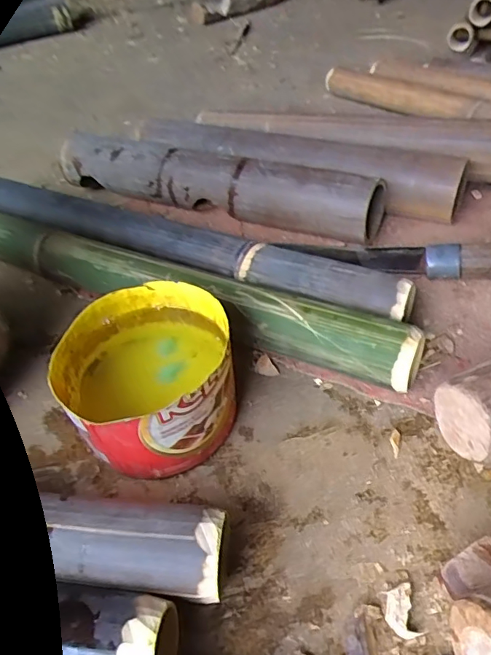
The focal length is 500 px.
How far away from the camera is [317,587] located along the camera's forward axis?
1.228 ft

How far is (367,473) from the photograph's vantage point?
1.436 feet

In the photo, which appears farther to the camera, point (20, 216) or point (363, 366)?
point (20, 216)

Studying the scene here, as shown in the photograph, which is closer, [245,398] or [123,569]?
[123,569]

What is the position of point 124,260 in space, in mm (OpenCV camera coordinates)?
(-139, -76, 578)

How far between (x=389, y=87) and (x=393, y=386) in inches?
26.37

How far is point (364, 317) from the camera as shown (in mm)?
477

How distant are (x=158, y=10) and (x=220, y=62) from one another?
2.916 ft

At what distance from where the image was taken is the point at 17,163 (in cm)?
97.0

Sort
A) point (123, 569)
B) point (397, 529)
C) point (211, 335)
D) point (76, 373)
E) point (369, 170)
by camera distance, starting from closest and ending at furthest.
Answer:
point (123, 569), point (397, 529), point (76, 373), point (211, 335), point (369, 170)

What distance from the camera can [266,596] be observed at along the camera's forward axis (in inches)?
14.69

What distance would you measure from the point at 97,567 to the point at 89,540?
0.75 inches

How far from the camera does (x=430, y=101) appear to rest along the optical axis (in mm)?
857

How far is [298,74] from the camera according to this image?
1.144 meters

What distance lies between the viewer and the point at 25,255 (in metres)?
0.645

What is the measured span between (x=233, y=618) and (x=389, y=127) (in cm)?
63.5

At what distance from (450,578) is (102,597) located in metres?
0.231

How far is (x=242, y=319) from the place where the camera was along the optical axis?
1.659ft

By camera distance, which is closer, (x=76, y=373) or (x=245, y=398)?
(x=76, y=373)

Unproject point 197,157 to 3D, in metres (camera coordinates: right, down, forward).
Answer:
(-0.068, -0.240, 0.715)

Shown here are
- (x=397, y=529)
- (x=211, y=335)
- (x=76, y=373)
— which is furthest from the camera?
(x=211, y=335)

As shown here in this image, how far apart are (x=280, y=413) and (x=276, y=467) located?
0.190 ft

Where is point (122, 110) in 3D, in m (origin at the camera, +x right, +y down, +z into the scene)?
(-0.291, -0.511, 1.191)
